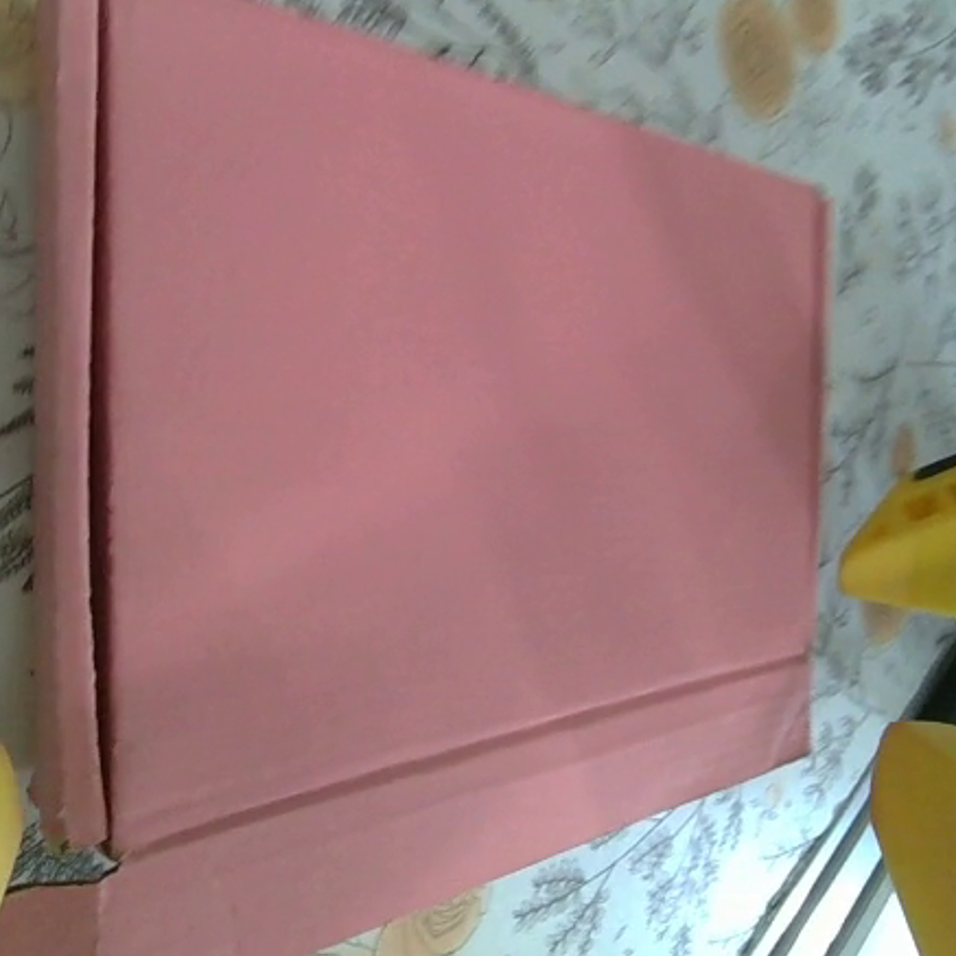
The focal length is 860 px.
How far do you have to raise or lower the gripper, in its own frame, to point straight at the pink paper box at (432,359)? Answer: up by 24 mm
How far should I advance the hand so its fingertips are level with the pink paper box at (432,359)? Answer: 70 mm
